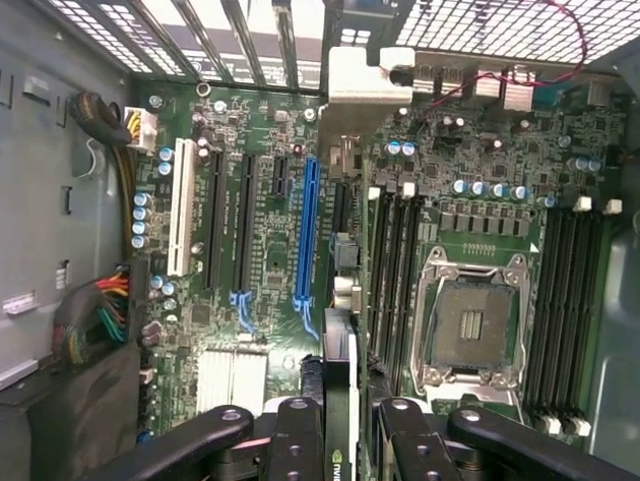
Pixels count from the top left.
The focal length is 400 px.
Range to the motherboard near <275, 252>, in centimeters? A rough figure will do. About 27 centimeters.
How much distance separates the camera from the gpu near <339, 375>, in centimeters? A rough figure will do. About 13 centimeters.
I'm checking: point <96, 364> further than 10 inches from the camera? No.
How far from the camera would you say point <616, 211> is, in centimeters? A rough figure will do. About 25 centimeters.
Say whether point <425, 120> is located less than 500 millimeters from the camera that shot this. Yes.
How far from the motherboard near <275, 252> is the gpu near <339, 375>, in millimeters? About 147 millimeters.
